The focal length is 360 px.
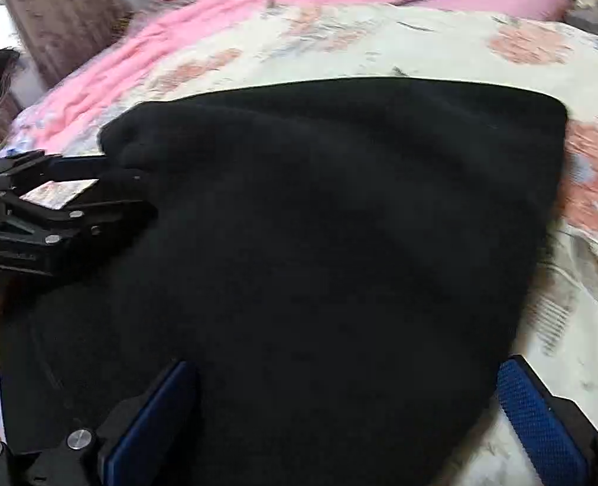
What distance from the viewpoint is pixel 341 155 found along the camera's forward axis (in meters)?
0.147

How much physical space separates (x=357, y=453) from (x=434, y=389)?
0.099 feet

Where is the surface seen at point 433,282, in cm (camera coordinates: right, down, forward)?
(4.4, 1.3, 11.4)

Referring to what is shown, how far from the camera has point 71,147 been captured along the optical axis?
48.9 cm

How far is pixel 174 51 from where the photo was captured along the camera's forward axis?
34.00 inches

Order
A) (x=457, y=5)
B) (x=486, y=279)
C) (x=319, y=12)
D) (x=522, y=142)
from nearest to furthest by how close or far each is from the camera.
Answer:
1. (x=486, y=279)
2. (x=522, y=142)
3. (x=319, y=12)
4. (x=457, y=5)

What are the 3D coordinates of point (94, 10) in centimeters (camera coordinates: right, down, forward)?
(-245.1, -266.1, 307.3)

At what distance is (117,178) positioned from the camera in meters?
0.208

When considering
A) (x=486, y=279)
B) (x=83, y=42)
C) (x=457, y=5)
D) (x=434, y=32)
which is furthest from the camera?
(x=83, y=42)

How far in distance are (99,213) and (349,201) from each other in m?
0.129

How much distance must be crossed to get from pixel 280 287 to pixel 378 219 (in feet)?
0.139

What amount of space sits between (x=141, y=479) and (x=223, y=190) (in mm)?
119

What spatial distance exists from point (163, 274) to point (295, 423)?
8.2 cm

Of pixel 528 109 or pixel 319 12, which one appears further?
pixel 319 12

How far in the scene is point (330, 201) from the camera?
5.36 inches

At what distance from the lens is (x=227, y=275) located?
13.3 centimetres

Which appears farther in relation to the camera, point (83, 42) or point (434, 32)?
point (83, 42)

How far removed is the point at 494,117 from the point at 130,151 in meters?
0.206

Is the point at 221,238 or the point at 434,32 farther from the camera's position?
the point at 434,32

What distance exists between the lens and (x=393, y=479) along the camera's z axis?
87mm

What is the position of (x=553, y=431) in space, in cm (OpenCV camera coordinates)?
(5.8, 4.4, 6.1)

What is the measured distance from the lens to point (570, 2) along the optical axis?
0.865 metres

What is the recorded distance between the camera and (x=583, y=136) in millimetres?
171
